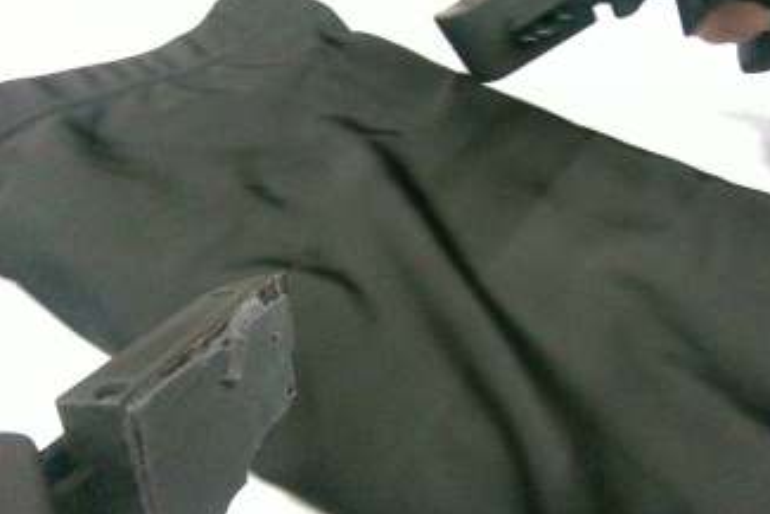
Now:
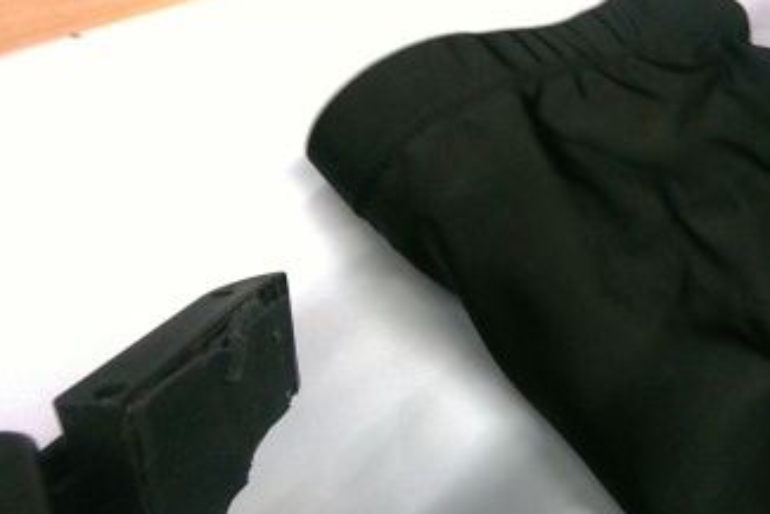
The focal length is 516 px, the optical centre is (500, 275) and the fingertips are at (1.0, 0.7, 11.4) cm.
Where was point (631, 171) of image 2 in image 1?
[206, 159]
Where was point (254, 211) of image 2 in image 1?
out of view
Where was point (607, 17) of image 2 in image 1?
[195, 38]
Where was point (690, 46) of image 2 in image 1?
[281, 45]
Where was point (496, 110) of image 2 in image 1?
[43, 134]
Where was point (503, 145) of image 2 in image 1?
[47, 161]
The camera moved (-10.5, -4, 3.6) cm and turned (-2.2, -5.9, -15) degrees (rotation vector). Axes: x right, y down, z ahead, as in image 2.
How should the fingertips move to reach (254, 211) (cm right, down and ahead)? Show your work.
In image 1: out of view, so can't triangulate
Depth ≈ 15.0 cm
Right of the camera = (x - centre x) · depth / focal length = (254 - 500) · 15.0 / 516 = -7.2 cm
Down from the camera = (y - centre y) · depth / focal length = (211 - 275) · 15.0 / 516 = -1.9 cm
Offset = (right, down, depth) - fingertips = (-7.2, -1.9, 15.0) - (1.0, 0.7, 11.4) = (-8.2, -2.6, 3.6) cm
Between the fingers? no
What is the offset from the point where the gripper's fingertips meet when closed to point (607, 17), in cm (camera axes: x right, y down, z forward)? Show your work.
In image 1: (195, 38)
Lens distortion: small
Corrected for the turn = (195, 38) rotated by (2.2, 5.9, 15) degrees = (327, -37)
Parallax in x = 327 - 607 = -280 px
Pixels from centre = 327 - 500 = -173 px
Depth = (focal length · move right - pixels from centre · move ahead) / parallax = (516 · (-10.5) - (-173) · 3.6) / (-280) = (-5418 - (-622.8)) / (-280) = -4795.2 / (-280) = 17.1 cm
Right of the camera = (x - centre x) · depth / focal length = (607 - 500) · 17.1 / 516 = 3.5 cm
Down from the camera = (y - centre y) · depth / focal length = (17 - 275) · 17.1 / 516 = -8.6 cm
Offset = (right, down, depth) - fingertips = (3.5, -8.6, 17.1) - (1.0, 0.7, 11.4) = (2.5, -9.3, 5.7) cm
Between the fingers? no
